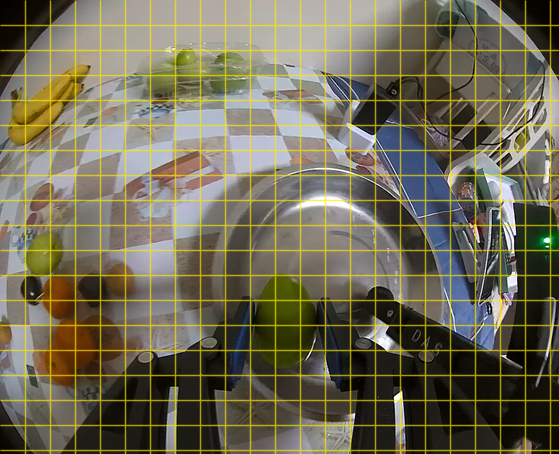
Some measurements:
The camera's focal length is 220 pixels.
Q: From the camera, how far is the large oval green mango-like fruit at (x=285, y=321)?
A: 104 mm
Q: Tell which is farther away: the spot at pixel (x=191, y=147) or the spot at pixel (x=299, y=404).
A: The spot at pixel (x=191, y=147)
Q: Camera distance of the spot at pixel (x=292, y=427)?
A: 132 mm
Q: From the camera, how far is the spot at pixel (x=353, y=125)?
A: 249 mm
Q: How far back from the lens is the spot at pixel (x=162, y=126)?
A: 201 mm
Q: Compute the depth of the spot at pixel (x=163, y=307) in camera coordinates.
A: 144 mm
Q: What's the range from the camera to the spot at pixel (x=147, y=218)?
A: 164 mm
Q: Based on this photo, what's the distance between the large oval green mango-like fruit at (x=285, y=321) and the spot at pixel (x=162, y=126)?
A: 254 mm
